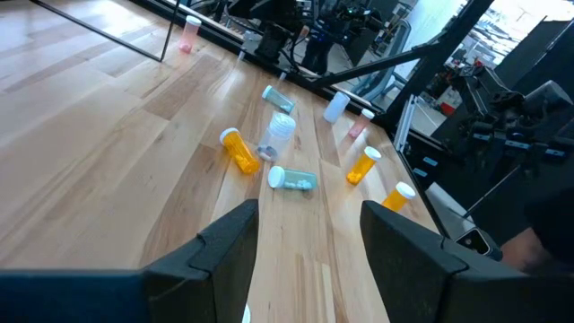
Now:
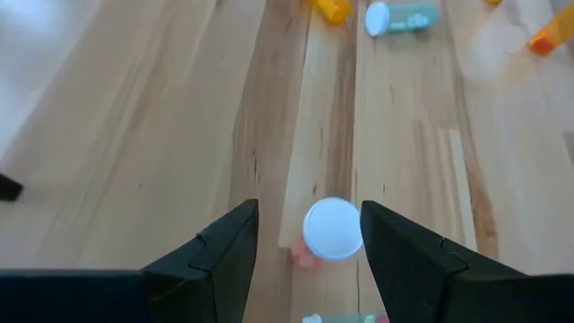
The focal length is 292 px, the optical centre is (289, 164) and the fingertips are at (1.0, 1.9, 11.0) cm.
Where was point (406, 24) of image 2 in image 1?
[296, 185]
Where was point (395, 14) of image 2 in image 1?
[289, 176]
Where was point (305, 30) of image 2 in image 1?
[222, 173]
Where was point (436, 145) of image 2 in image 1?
[312, 275]
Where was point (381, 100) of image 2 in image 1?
[274, 234]
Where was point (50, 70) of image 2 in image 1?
out of view
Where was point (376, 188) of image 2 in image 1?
[263, 305]
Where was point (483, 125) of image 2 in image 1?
[346, 264]
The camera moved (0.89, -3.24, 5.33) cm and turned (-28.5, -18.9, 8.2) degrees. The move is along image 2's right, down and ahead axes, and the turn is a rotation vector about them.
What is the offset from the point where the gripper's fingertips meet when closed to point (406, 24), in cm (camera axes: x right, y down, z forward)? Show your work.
Match in image 1: (296, 185)
Lens distortion: small, but the shift is too small to rely on once the turn is undone
Depth by eye ~ 26.9 cm
Right of the camera ~ 11.0 cm
Down from the camera ~ -13.0 cm
Offset = (right, down, depth) - fingertips = (11.0, -13.0, 26.9) - (1.0, 1.9, 11.0) = (10.0, -14.9, 15.9) cm
Would the fingertips close on that exact spot? no
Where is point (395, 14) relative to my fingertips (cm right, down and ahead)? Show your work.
Match in image 1: (289, 176)
Lens distortion: small
Without the rotation = (289, 176) rotated by (28.5, 18.9, -8.2) degrees = (387, 7)
Parallax in x = 387 - 395 = -8 px, too small to triangulate
Depth by eye ~ 26.0 cm
Right of the camera ~ 9.6 cm
Down from the camera ~ -13.4 cm
Offset = (right, down, depth) - fingertips = (9.6, -13.4, 26.0) - (1.0, 1.9, 11.0) = (8.6, -15.3, 15.0) cm
Would the fingertips close on that exact spot? no
